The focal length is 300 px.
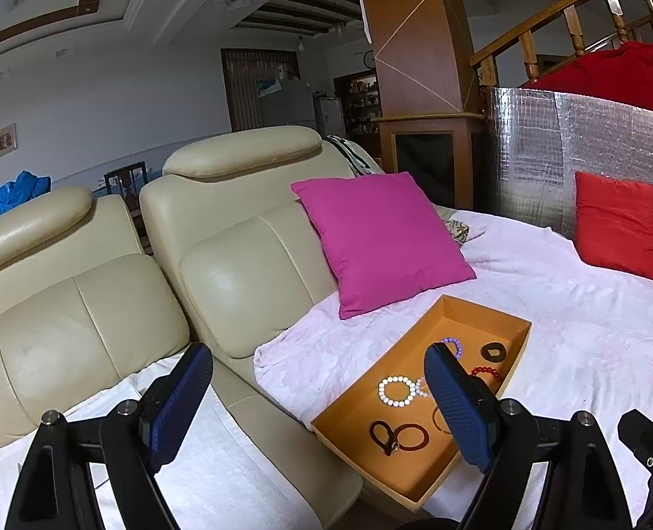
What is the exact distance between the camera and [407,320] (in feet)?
2.04

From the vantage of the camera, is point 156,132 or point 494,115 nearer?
point 494,115

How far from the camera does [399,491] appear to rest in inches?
11.84

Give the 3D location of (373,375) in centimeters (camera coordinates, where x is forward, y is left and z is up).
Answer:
(45.6, -7.7, -18.0)

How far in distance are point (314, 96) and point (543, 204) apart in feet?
14.71

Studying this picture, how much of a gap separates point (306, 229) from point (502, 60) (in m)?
4.32

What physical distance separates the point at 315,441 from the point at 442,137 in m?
1.11

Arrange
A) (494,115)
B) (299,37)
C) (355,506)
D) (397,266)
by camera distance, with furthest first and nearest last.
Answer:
1. (299,37)
2. (494,115)
3. (397,266)
4. (355,506)

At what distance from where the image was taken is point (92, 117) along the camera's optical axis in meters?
2.58

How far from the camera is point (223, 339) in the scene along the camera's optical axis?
628mm

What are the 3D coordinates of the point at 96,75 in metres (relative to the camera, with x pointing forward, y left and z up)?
(2.390, 2.990, 2.501)

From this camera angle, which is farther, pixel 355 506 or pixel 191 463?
pixel 355 506

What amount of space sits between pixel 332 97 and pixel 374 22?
4.24m

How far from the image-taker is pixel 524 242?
2.511 feet

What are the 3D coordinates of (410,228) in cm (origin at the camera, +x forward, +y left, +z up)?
(72.3, -21.1, 9.2)

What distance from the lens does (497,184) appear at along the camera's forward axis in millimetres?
1143

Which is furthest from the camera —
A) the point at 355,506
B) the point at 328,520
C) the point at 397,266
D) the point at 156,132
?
the point at 156,132

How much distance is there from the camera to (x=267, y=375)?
1.890 ft

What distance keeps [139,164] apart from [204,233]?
1.98m

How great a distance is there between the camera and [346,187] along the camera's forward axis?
741 mm

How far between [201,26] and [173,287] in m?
4.05

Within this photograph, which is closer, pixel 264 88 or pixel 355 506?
pixel 355 506

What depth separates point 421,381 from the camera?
0.46 meters
